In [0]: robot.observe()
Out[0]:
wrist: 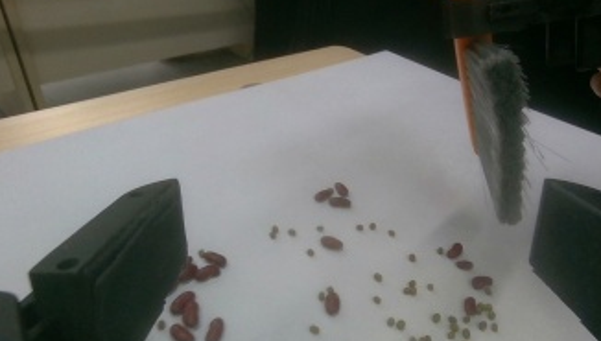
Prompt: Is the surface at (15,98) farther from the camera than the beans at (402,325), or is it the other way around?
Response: the surface at (15,98)

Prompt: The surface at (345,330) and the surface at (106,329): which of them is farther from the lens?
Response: the surface at (345,330)

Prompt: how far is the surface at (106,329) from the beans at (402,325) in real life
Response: 8.4 inches

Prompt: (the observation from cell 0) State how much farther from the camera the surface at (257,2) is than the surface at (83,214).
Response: 50.4 inches

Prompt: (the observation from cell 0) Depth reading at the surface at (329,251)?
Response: 11.2 inches

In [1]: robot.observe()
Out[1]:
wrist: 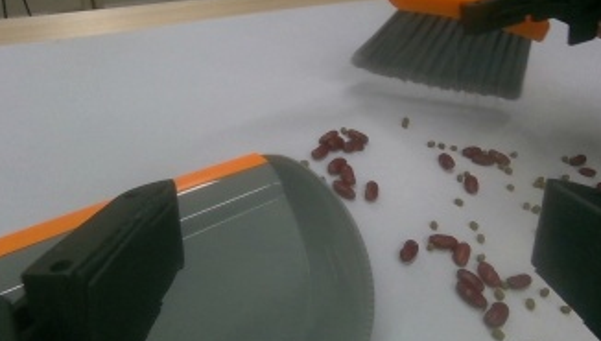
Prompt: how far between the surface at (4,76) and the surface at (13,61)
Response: 0.8 inches

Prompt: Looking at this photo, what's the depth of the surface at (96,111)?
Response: 10.6 inches

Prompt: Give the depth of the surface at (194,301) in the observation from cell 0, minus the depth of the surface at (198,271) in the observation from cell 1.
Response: 2.0 inches

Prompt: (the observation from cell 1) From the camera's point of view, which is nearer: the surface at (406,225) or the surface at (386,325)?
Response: the surface at (386,325)

